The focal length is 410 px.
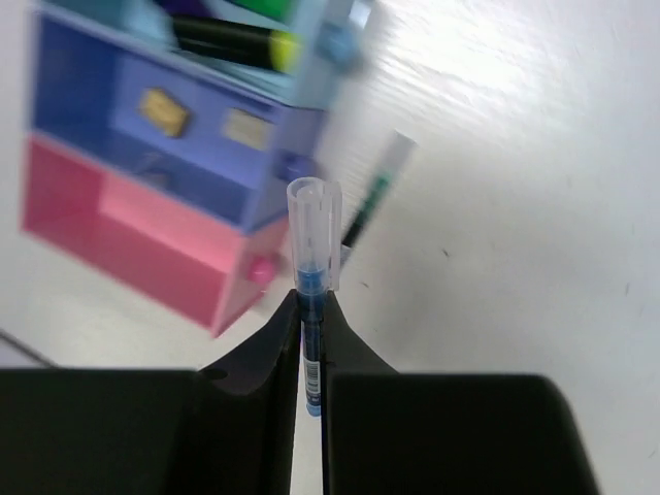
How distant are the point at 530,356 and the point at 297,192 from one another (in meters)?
0.23

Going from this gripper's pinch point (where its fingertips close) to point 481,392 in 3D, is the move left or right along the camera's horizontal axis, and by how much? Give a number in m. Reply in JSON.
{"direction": "right", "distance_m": 0.019}

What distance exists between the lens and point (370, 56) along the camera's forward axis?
0.25 meters

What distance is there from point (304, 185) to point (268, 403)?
67 mm

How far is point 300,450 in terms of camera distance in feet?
1.19

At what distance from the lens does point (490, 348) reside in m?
0.28

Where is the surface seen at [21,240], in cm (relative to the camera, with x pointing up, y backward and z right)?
(1.3, -39.0, -30.2)

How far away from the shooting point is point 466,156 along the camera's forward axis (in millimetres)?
251

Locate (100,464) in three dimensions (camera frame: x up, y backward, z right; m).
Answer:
(-0.015, -0.029, -0.017)

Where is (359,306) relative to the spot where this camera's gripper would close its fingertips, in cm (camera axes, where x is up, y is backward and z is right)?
(-2.3, -15.3, 2.8)

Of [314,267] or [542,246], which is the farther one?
[542,246]

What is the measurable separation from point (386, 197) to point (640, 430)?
0.23 meters

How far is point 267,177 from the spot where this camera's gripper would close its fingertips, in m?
0.10

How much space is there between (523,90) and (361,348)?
0.21m

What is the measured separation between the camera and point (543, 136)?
0.23 m

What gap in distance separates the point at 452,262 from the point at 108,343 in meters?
0.34

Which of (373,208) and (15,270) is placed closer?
(373,208)

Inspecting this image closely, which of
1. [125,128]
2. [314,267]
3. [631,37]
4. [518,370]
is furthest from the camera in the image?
[125,128]

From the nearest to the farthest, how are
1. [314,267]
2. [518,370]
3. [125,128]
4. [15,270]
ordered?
1. [314,267]
2. [518,370]
3. [125,128]
4. [15,270]

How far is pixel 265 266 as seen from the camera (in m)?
0.27

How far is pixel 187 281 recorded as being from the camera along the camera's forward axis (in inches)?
11.79

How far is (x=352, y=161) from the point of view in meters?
0.27

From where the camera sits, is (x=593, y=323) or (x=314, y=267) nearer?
(x=314, y=267)

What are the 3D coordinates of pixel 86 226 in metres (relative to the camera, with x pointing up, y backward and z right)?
(0.022, -0.317, -0.193)

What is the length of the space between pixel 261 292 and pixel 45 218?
167mm

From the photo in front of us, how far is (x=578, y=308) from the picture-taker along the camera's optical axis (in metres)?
0.26

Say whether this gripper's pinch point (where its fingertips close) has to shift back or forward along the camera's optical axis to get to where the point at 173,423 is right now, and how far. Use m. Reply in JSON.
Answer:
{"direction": "back", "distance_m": 0.115}
